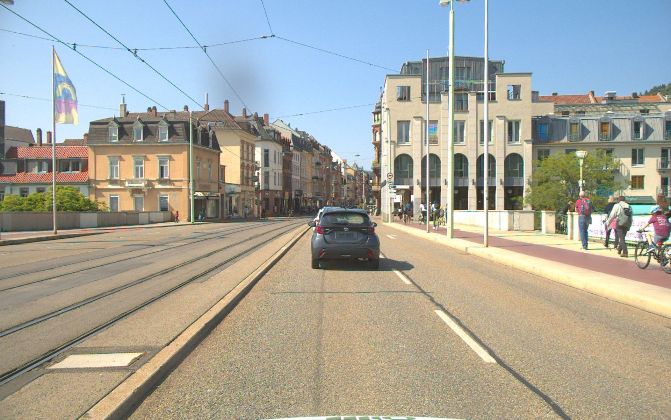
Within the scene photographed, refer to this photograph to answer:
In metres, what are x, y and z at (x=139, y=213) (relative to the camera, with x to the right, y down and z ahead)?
(-18.72, 0.61, 52.43)

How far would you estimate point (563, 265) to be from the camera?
13.7 meters

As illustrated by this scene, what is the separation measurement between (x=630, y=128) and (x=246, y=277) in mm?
56911

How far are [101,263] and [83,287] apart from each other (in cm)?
516

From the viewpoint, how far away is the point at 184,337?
628cm

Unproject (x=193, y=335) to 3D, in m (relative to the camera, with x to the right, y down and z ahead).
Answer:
(-1.67, 1.39, 6.39)

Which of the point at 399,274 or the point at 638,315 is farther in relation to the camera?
the point at 399,274

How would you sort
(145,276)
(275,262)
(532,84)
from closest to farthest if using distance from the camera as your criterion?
1. (145,276)
2. (275,262)
3. (532,84)

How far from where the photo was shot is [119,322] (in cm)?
724

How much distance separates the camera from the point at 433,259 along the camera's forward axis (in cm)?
1765

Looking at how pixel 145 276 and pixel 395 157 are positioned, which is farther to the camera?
pixel 395 157

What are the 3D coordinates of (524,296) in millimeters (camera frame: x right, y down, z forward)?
(3273, 1535, 10090)

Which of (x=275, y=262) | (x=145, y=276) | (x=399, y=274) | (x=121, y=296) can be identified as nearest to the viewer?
(x=121, y=296)

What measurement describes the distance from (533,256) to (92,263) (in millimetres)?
12167

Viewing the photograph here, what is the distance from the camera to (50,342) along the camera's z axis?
20.3 ft

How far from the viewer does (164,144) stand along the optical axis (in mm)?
60996

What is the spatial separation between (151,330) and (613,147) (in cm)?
6044

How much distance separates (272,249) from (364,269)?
6167 mm

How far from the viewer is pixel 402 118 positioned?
58.9m

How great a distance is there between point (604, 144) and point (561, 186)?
501 inches

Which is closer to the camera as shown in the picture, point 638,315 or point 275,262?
point 638,315

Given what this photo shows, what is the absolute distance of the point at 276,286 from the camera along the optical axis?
11.1 meters

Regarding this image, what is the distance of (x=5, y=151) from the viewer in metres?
26.1
